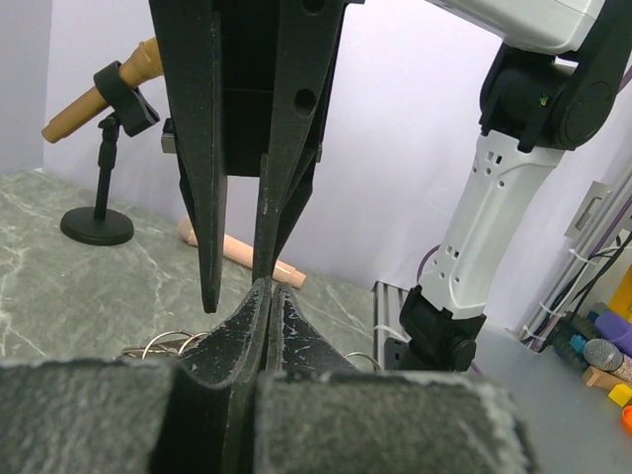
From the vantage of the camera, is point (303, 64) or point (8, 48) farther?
point (8, 48)

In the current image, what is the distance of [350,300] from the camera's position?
736 millimetres

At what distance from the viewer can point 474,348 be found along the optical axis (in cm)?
49.1

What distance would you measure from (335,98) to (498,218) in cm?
38.7

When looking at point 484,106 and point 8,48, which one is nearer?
point 484,106

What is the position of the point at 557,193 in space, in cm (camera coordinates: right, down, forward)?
(40.6, -7.4, 73.9)

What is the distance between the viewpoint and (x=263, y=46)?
15.2cm

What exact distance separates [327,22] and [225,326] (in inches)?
4.15

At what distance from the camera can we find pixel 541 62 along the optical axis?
38.0cm

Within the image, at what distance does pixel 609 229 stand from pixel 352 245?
0.42 m

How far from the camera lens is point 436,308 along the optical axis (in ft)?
1.58

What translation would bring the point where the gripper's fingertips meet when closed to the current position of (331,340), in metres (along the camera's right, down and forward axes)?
(0.036, 0.130, 0.465)

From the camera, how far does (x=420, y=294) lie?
0.50 m

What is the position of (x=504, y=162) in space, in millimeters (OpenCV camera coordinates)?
(176, -70, 409)

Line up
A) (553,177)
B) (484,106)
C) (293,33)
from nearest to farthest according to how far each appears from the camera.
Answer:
(293,33) < (484,106) < (553,177)

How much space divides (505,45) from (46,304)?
56.4 cm

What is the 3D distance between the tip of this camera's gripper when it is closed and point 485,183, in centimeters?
33.7

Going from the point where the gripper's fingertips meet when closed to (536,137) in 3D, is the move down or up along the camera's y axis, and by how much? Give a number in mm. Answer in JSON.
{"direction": "up", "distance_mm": 105}

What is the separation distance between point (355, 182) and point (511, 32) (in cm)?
44.1

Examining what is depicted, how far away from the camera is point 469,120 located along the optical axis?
0.71m

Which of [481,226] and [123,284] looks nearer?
[481,226]

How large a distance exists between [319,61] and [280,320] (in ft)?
0.30

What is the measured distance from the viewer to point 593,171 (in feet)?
2.36

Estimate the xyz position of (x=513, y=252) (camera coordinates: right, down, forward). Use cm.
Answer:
(35.5, 2.8, 78.4)

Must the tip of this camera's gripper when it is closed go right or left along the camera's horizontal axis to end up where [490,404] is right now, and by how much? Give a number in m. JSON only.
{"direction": "right", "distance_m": 0.028}

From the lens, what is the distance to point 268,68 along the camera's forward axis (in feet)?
0.51

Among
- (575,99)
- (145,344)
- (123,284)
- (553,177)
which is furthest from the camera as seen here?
(553,177)
